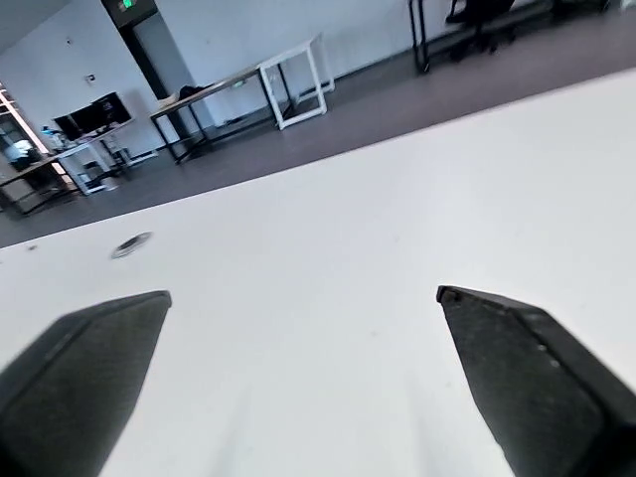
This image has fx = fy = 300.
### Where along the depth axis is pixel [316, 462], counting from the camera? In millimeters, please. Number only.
151

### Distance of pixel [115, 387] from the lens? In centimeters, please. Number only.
7.3

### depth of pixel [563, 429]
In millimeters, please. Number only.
53

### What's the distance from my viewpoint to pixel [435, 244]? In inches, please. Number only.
9.3

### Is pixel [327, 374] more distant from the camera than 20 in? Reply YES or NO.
NO

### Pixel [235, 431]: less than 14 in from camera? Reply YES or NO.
YES

